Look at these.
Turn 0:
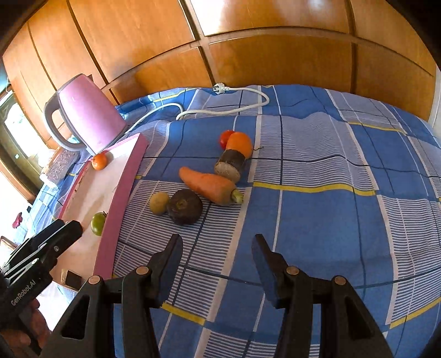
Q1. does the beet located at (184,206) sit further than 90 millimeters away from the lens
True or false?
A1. true

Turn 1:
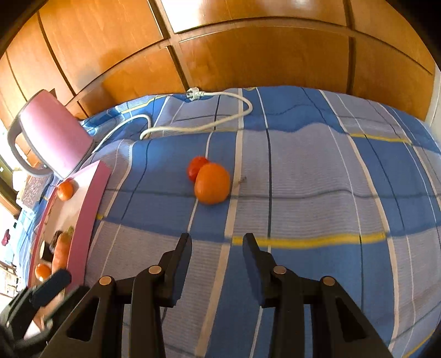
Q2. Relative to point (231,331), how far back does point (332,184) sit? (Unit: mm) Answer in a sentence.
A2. Measured from the camera, point (332,184) sits behind point (231,331) by 45 millimeters.

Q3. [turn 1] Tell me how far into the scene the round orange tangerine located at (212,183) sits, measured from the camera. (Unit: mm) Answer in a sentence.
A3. The distance between the camera and the round orange tangerine located at (212,183) comes out to 151 millimeters.

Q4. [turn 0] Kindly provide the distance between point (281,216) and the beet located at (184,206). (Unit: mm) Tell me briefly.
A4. Straight-line distance, point (281,216) to the beet located at (184,206): 99 millimeters.

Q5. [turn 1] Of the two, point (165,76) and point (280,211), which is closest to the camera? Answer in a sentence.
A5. For point (165,76) versus point (280,211), closer to the camera is point (280,211).

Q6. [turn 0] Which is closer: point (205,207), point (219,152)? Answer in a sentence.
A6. Point (205,207) and point (219,152) differ in depth, and the closer of them is point (205,207).

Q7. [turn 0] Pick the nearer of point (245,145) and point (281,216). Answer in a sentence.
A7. In the depth comparison of point (245,145) and point (281,216), the closer one is point (281,216).

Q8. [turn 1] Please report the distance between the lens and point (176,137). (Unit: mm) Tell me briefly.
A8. Point (176,137) appears at a camera distance of 228 millimeters.

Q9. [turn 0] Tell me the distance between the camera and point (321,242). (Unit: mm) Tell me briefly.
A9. The distance from the camera to point (321,242) is 130 millimeters.

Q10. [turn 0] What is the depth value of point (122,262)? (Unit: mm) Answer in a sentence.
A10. The estimated depth of point (122,262) from the camera is 169 millimeters.

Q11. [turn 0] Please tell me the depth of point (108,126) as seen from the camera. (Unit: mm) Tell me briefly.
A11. The z-distance from the camera to point (108,126) is 352 millimeters.

